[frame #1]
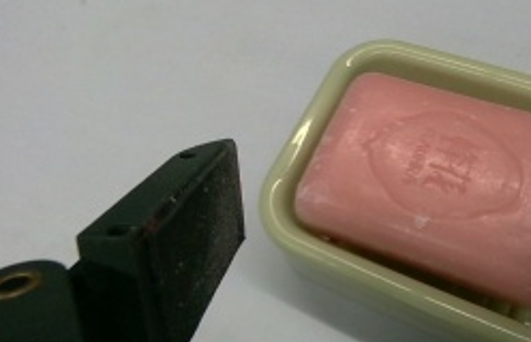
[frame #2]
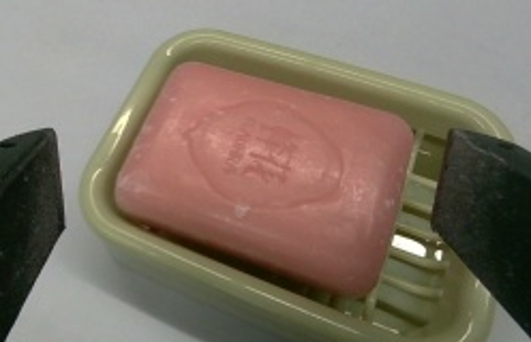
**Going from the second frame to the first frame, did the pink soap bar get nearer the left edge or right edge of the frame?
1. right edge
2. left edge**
1

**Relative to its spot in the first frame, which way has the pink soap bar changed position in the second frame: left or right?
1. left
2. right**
1

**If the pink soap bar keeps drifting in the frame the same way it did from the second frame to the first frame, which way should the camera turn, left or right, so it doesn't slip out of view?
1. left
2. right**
2

